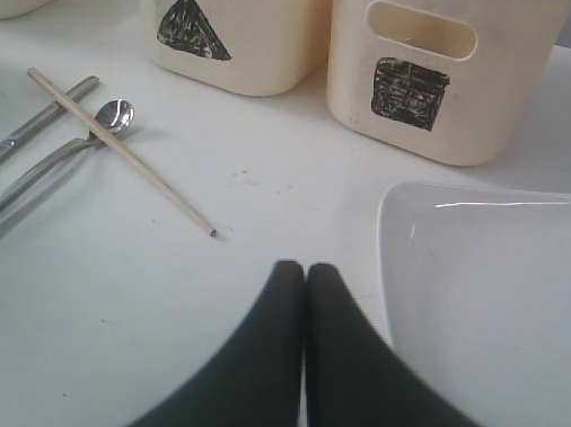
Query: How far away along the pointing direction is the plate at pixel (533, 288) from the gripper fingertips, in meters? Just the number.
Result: 0.186
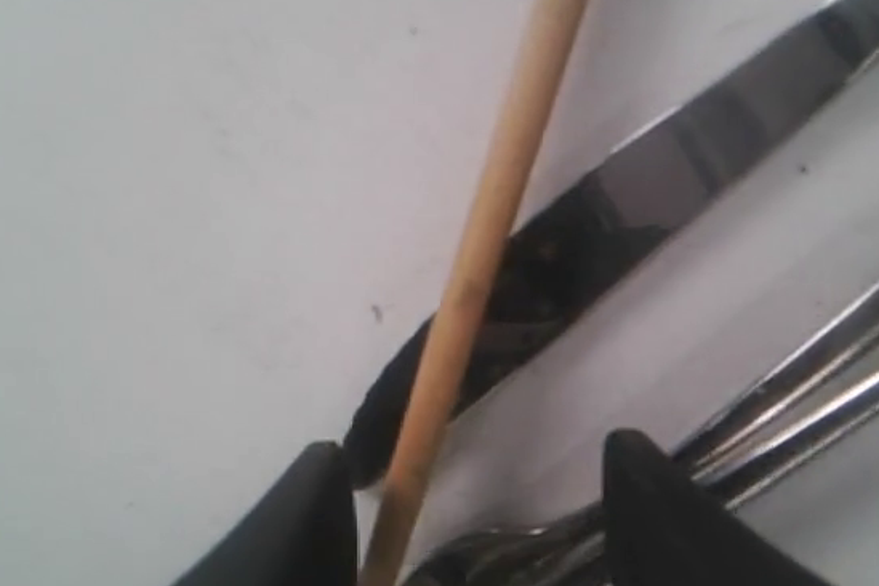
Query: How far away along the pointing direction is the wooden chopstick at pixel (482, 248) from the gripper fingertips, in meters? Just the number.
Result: 0.008
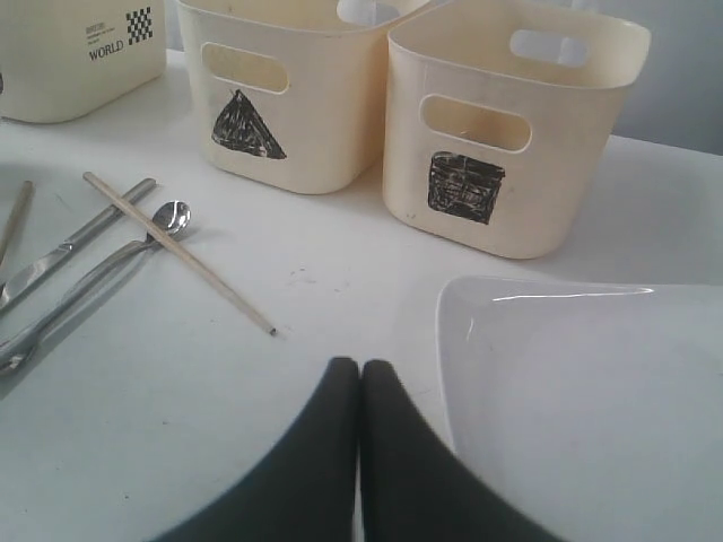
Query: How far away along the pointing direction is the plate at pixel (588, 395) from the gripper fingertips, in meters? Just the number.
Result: 0.175
